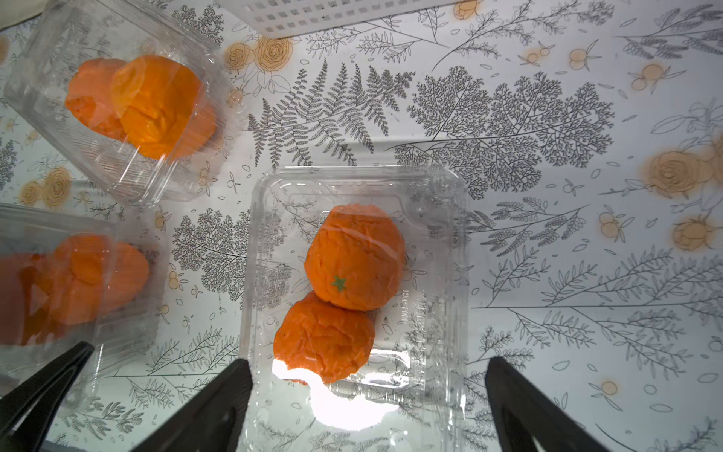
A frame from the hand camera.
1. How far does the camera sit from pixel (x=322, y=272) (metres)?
0.16 m
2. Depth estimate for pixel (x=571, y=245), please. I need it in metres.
0.18 m
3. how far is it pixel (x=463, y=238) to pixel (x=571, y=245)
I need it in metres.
0.07 m
